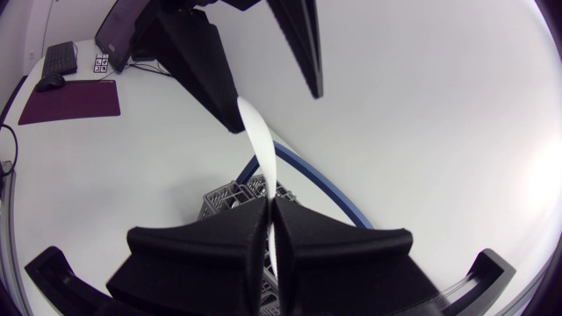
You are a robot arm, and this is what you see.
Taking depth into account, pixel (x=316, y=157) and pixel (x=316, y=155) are 7 mm apart.
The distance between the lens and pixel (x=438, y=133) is 468 mm.
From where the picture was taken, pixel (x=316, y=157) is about 748 mm away.
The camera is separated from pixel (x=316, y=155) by 747 mm.
